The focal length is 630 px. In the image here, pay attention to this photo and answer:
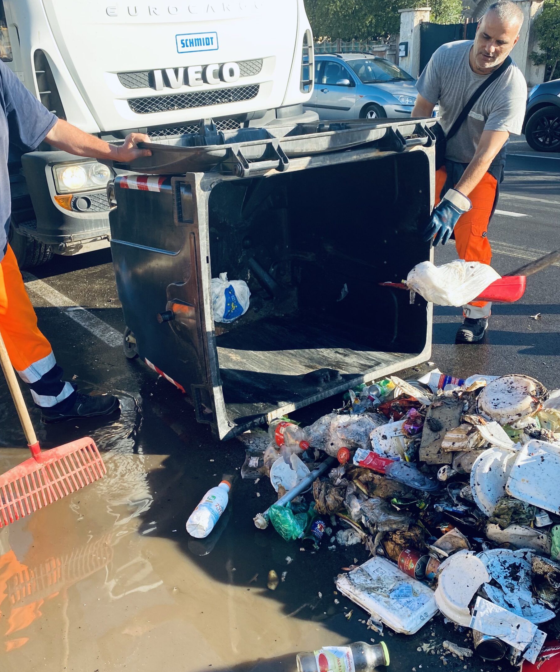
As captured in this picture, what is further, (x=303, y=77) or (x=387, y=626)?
(x=303, y=77)

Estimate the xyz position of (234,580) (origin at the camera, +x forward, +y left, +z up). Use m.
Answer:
(2.39, 0.17, -0.94)

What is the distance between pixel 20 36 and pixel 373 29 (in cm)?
2012

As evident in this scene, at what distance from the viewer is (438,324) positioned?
4.62 metres

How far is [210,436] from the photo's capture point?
334 centimetres

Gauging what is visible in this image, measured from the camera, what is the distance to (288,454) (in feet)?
9.57

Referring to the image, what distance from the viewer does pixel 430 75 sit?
13.1 feet

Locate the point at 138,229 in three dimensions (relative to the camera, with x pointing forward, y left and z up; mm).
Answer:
(3228, 720, 541)

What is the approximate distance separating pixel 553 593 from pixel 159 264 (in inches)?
84.4

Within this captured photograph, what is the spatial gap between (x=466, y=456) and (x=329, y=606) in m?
0.78

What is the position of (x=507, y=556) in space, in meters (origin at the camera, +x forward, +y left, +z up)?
(2.17, -0.78, -0.76)

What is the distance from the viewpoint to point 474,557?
84.1 inches

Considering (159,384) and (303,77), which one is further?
(303,77)

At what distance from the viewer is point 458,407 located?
2.75 m

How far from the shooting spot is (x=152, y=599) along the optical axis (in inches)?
91.5

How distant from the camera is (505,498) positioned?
7.47 ft

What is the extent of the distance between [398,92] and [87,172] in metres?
8.87

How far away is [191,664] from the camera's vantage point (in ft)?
6.74

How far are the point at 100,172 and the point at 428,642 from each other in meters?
3.62

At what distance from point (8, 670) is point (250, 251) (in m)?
2.91

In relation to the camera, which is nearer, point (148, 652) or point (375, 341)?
point (148, 652)

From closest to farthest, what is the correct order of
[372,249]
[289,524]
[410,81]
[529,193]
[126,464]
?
[289,524] → [126,464] → [372,249] → [529,193] → [410,81]

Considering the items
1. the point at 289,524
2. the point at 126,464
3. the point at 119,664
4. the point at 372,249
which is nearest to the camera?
the point at 119,664
